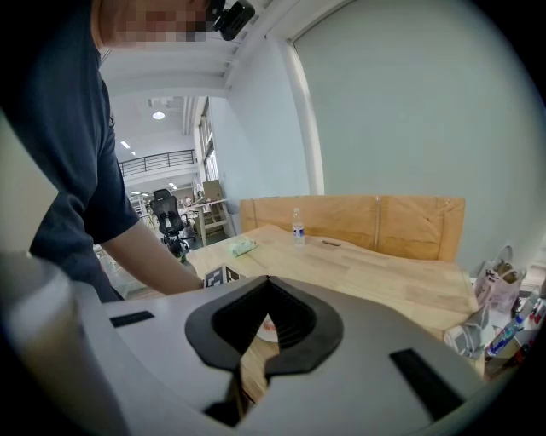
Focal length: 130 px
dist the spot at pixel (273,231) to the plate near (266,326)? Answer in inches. Around 32.1 in.
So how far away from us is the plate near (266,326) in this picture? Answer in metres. That's 0.300 m.
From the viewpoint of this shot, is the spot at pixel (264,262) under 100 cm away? yes
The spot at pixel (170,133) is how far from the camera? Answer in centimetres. Estimated at 403.3 cm.
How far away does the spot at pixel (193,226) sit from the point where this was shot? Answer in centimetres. About 275.0 cm.
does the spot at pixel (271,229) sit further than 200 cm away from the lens no
